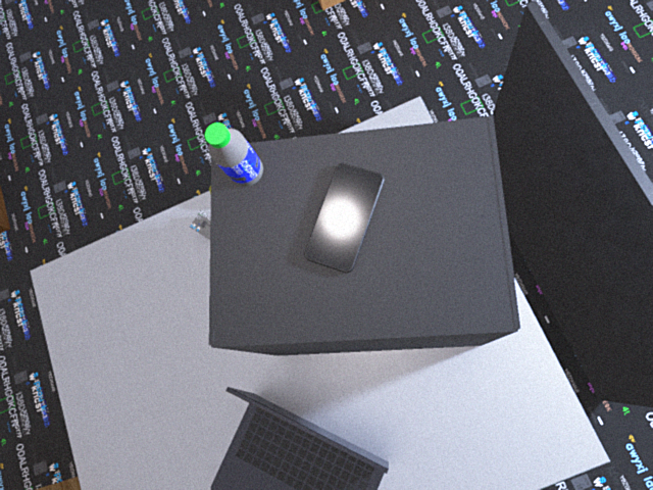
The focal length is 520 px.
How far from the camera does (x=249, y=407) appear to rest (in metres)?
1.078

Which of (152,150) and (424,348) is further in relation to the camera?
(152,150)

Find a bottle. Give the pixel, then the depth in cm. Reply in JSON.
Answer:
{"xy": [234, 154], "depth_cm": 70.0}

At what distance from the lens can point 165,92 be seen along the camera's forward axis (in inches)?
84.76

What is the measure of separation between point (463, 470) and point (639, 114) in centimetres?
146.4

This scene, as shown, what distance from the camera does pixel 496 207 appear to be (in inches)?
28.53

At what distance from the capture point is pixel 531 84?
1.166 metres

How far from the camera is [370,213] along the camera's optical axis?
2.438 feet

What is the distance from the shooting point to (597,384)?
1.583 meters

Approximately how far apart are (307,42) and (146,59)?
0.695 metres

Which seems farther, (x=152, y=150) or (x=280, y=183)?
(x=152, y=150)

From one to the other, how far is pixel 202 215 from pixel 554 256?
38.61 inches

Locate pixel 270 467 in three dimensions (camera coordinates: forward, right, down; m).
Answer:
(1.043, -0.111, 0.444)

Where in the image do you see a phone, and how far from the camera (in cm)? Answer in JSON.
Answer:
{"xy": [344, 217], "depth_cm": 74.8}

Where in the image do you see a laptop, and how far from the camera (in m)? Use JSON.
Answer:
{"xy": [292, 454], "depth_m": 1.042}

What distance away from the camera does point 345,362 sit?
1.081m

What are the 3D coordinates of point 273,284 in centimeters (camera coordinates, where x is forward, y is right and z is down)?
(75.0, -7.6, 5.6)

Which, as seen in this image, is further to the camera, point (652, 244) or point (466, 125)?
point (652, 244)

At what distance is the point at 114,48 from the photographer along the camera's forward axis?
2247 mm

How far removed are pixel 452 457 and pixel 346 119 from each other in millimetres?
1338
